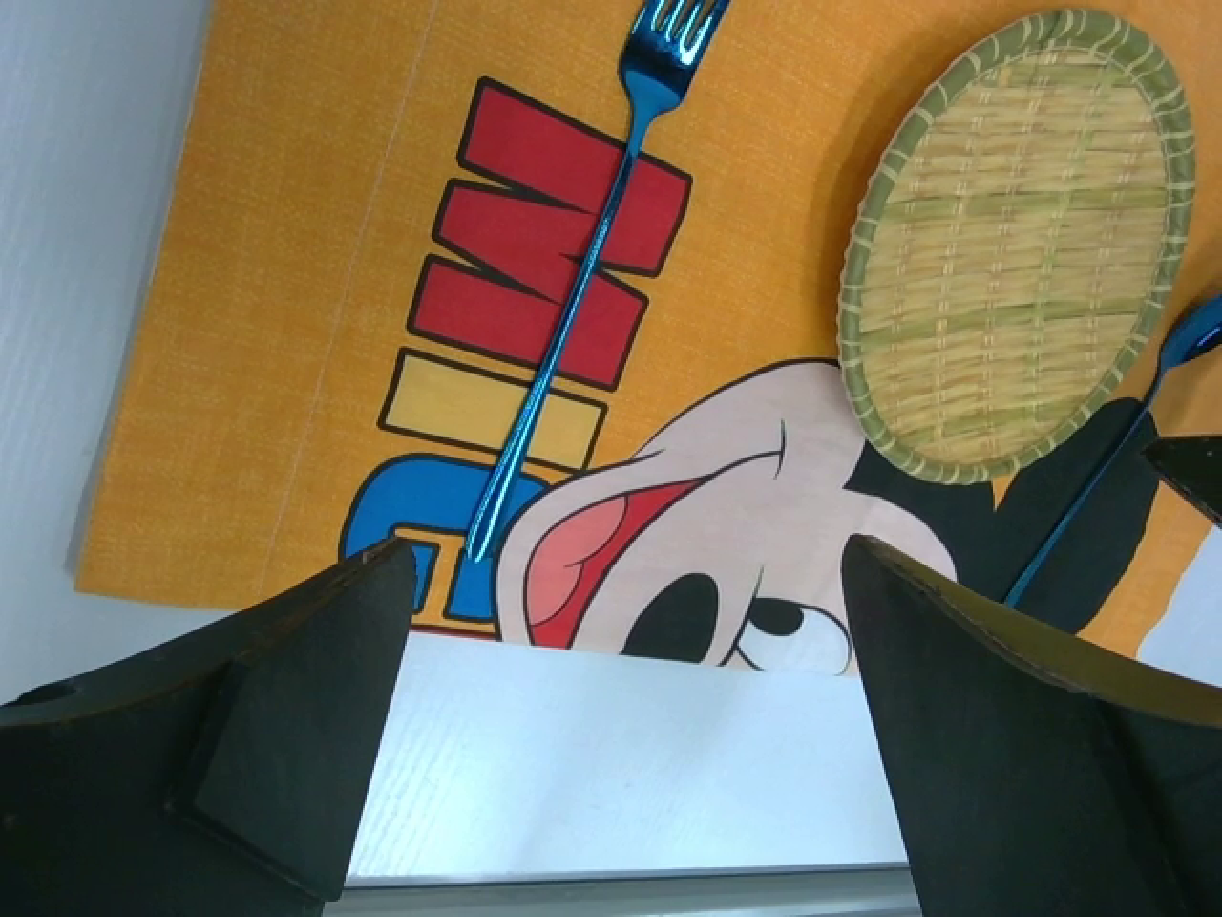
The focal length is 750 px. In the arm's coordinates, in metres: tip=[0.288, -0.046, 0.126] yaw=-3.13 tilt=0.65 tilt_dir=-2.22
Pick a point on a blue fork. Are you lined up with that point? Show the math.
Blue fork: pixel (673, 29)
Spot straight below the gripper: (487, 407)
Offset right in the image ≈ 0.062 m
Offset up in the image ≈ 0.110 m
Image right, in the arm's axes = (cos(yaw), sin(yaw)) = (cos(-3.13), sin(-3.13)) = (-1.000, -0.012)
Image up, in the arm's axes = (-sin(yaw), cos(yaw)) = (0.012, -1.000)
Move = offset right · image right + offset up · image up = 0.062 · (-1.000, -0.012) + 0.110 · (0.012, -1.000) = (-0.061, -0.111) m
New position = tip + move = (0.288, -0.046) + (-0.061, -0.111) = (0.227, -0.157) m
Distance to move = √((-0.061)² + (-0.111)²) = 0.127 m
Lined up (within 0.02 m)? 0.127 ≥ 0.02, so no
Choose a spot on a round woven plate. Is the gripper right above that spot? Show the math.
Round woven plate: pixel (1020, 234)
Spot straight below the gripper: (487, 407)
Offset right in the image ≈ 0.220 m
Offset up in the image ≈ 0.045 m
Image right, in the arm's axes = (cos(yaw), sin(yaw)) = (cos(-3.13), sin(-3.13)) = (-1.000, -0.012)
Image up, in the arm's axes = (-sin(yaw), cos(yaw)) = (0.012, -1.000)
Move = offset right · image right + offset up · image up = 0.220 · (-1.000, -0.012) + 0.045 · (0.012, -1.000) = (-0.219, -0.048) m
New position = tip + move = (0.288, -0.046) + (-0.219, -0.048) = (0.069, -0.094) m
Distance to move = √((-0.219)² + (-0.048)²) = 0.224 m
Lined up (within 0.02 m)? 0.224 ≥ 0.02, so no
